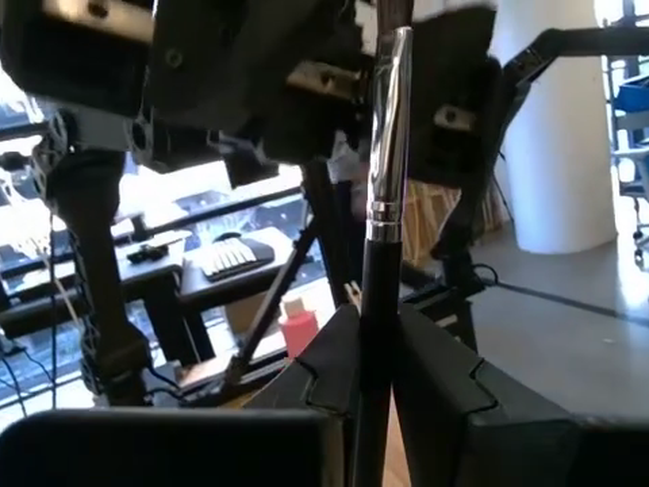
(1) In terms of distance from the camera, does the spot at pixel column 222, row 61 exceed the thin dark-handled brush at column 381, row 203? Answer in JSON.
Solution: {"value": true}
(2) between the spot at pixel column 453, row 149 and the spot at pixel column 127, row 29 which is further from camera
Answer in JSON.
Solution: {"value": "spot at pixel column 453, row 149"}
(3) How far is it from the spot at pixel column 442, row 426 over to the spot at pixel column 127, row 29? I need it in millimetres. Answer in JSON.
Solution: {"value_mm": 153}
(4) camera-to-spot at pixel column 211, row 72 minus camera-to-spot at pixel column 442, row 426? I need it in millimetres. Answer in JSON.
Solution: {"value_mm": 75}
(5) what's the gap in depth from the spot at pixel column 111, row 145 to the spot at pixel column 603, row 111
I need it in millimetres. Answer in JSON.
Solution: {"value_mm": 2646}
